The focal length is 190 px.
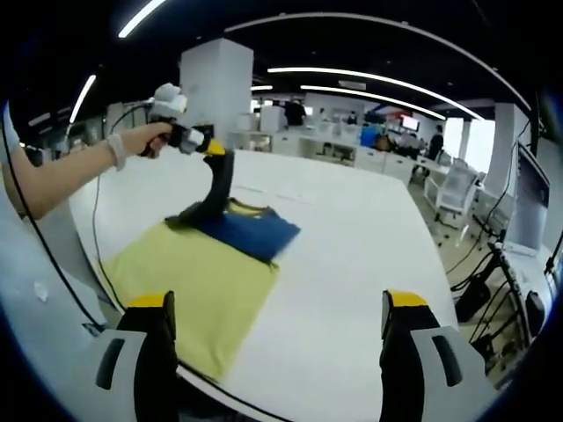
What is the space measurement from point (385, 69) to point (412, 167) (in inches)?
138.42

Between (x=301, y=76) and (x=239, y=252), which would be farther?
(x=301, y=76)

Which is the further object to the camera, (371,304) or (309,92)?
(309,92)

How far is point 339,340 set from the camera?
0.713 ft

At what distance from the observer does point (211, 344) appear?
20.4cm

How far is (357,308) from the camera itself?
0.269 meters

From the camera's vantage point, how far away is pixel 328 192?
0.699m

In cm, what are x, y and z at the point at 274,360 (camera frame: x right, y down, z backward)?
(-0.4, 19.9, -19.3)

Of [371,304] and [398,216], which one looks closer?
[371,304]

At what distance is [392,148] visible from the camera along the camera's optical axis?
2.022 metres

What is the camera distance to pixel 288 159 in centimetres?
113.1

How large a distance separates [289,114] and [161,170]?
3.638m

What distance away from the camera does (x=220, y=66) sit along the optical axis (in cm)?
226.3

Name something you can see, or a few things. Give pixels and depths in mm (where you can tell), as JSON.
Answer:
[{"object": "white worktop", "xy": [352, 265], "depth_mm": 363}, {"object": "garment", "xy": [220, 188], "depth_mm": 404}, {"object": "bare forearm", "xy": [62, 179]}]

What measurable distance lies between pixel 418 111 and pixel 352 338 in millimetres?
7628

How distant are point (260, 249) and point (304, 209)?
0.774ft

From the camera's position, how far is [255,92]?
19.851 ft

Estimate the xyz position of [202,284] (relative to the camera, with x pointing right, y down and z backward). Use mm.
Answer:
(-136, 131, -302)
